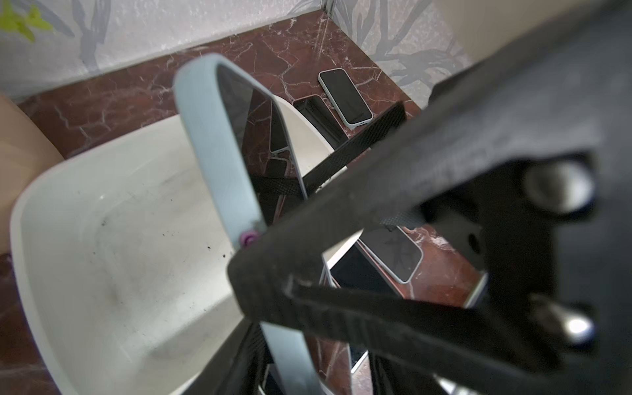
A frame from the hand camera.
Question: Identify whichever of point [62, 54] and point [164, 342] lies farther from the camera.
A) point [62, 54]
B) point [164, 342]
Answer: A

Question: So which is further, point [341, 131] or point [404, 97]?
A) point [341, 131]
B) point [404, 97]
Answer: B

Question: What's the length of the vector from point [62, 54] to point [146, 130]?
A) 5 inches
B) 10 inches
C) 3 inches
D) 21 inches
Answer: B

